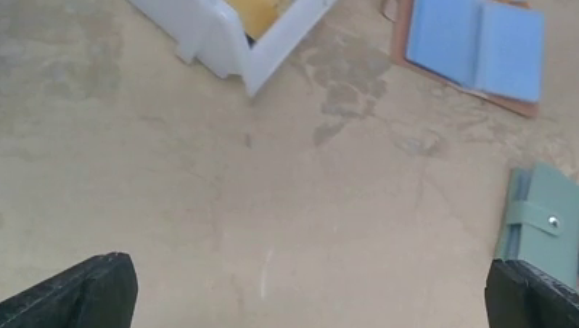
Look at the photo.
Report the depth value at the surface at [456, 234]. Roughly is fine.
51 cm

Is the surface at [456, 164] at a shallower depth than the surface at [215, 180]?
no

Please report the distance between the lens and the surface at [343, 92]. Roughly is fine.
51 cm

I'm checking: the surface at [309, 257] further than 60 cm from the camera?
no

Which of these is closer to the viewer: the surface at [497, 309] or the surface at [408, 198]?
the surface at [497, 309]

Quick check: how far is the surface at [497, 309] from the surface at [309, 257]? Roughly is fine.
32 cm

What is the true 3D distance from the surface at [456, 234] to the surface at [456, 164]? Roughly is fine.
6 cm

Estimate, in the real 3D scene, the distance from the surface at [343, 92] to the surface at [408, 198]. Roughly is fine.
10 cm

